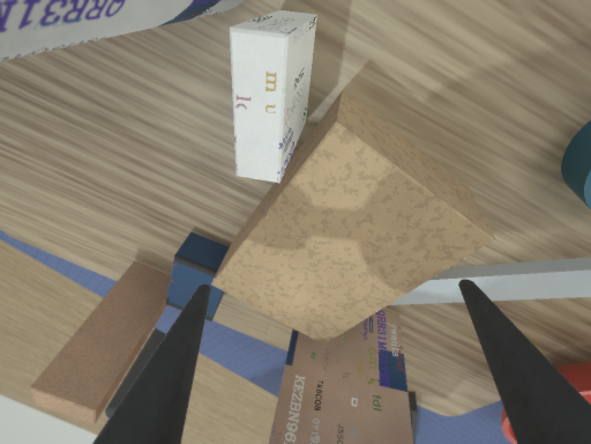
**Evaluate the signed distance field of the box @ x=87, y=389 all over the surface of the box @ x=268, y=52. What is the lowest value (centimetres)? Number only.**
16.0

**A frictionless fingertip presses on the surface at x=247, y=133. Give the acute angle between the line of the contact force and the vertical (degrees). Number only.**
0

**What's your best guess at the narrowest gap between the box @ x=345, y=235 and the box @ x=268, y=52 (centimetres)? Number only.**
0.5

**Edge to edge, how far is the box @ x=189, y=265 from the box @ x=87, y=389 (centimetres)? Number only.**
0.3

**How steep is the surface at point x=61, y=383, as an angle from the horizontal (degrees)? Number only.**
90

